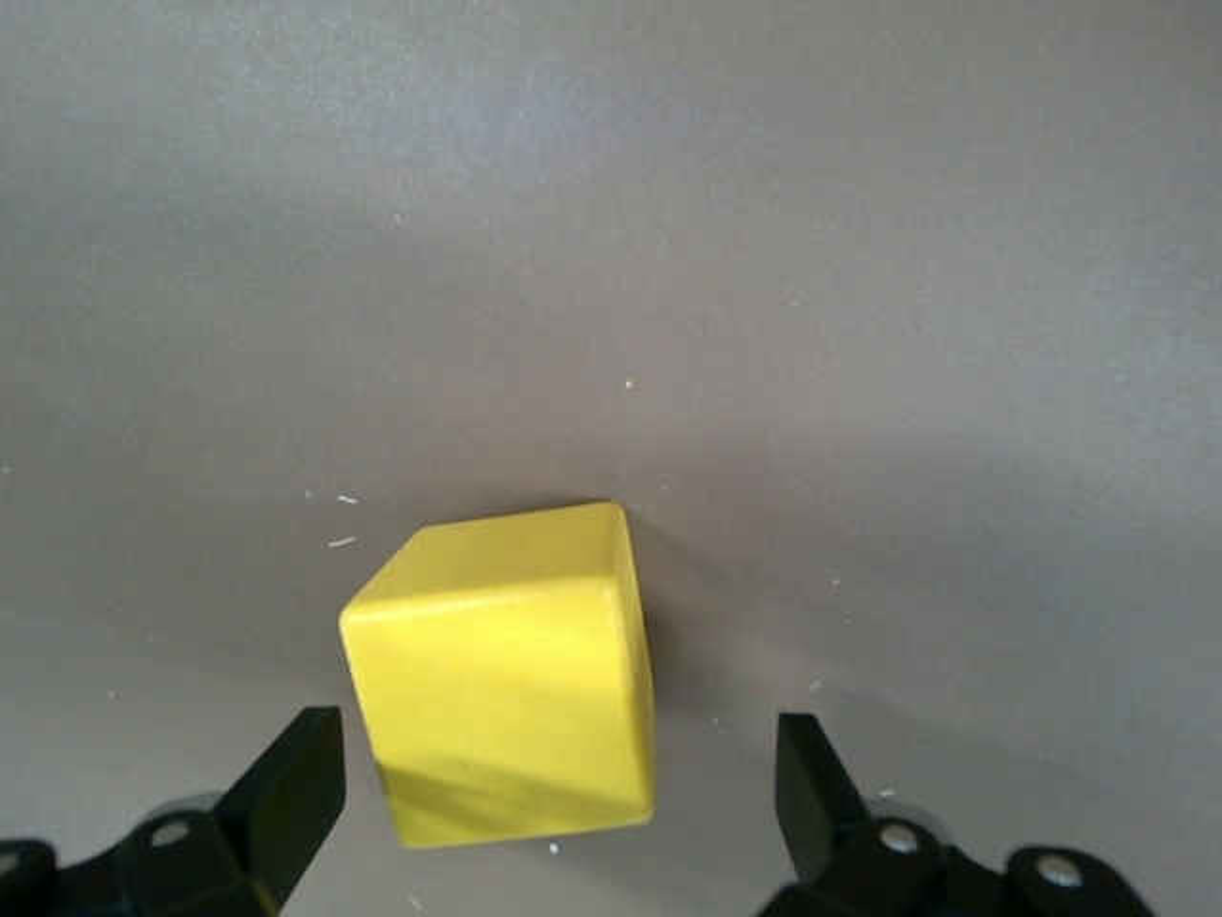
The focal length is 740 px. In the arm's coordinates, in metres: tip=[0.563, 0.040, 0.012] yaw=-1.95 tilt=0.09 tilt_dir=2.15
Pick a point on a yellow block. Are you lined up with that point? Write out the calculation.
Yellow block: at (493, 644)
Going straight down, the gripper lands at: (567, 730)
Error right in the image ≈ -0.008 m
Error up in the image ≈ 0.036 m
Image right, in the arm's axes = (cos(yaw), sin(yaw)) = (cos(-1.95), sin(-1.95)) = (-0.370, -0.929)
Image up, in the arm's axes = (-sin(yaw), cos(yaw)) = (0.929, -0.370)
Move = error right * image right + error up * image up = -0.008 * (-0.370, -0.929) + 0.036 * (0.929, -0.370) = (0.036, -0.006) m
Target = tip + move = (0.563, 0.040) + (0.036, -0.006) = (0.599, 0.034) m
Distance to move = sqrt(0.036^2 + (-0.006)^2) = 0.036 m
Lined up (within 0.02 m)? 0.036 >= 0.02, so no
